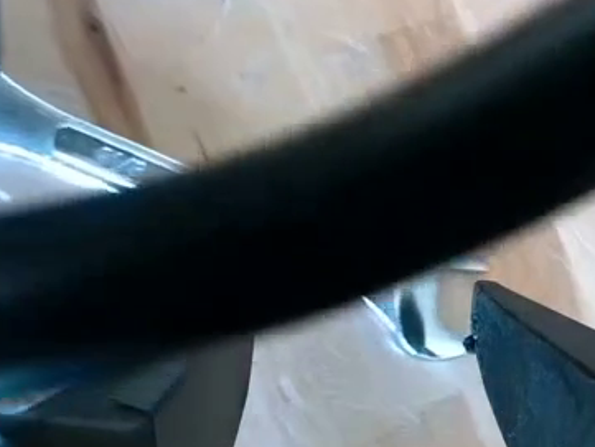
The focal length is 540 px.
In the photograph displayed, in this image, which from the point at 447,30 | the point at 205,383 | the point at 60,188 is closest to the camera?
the point at 205,383

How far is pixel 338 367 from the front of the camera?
120 mm

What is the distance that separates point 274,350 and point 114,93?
66 millimetres

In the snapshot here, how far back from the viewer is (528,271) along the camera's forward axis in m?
0.137

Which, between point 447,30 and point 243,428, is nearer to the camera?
point 243,428

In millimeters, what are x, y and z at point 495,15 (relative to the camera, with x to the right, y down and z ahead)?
(57, -59, 148)

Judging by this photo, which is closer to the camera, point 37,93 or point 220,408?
point 220,408

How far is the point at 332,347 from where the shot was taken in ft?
0.394

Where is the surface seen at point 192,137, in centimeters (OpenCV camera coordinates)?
(-2.3, -1.9, 12.0)

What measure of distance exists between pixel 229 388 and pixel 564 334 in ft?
0.173

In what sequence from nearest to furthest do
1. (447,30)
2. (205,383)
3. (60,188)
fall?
(205,383) → (60,188) → (447,30)

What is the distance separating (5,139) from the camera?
4.29 inches

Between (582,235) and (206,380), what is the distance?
11.6cm

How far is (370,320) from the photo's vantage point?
4.87 inches

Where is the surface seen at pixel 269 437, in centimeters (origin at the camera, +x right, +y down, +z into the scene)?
(-0.6, 4.5, 11.3)

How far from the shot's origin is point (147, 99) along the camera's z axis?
11.9 centimetres

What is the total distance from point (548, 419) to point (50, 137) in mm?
105

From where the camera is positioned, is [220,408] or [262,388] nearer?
[220,408]

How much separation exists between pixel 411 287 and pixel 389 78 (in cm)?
5.3

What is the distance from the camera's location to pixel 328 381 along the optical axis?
119 mm

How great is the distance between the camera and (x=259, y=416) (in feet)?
0.373

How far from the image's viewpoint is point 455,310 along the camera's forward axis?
13.0 centimetres
